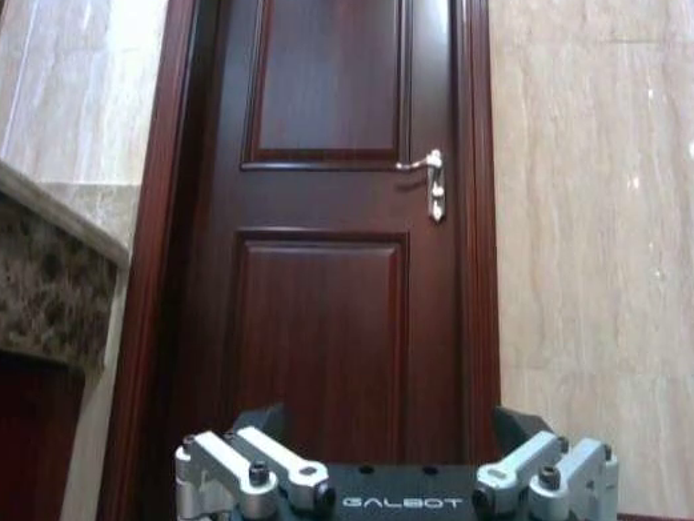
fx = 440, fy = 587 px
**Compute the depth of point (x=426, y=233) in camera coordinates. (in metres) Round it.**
1.08 m from the camera.

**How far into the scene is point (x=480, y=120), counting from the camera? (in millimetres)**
1011 mm or so.

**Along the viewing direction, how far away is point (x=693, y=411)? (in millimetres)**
Roughly 824 mm from the viewpoint.

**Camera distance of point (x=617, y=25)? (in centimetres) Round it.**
About 105 cm.

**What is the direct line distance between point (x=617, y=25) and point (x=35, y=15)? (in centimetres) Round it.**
Close to 155 cm.

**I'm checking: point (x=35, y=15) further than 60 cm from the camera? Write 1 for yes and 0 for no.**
1

